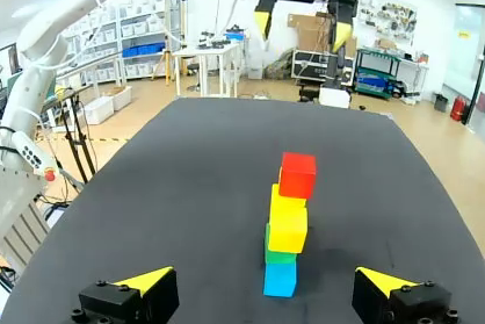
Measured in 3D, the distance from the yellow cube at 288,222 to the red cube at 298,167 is 0.049 meters.
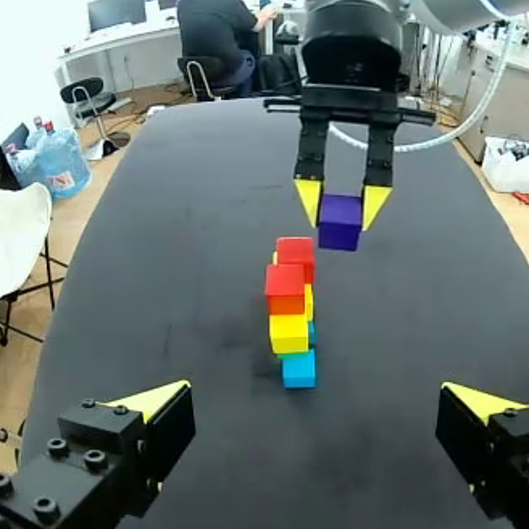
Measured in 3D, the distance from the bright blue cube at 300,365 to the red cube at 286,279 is 0.094 meters.
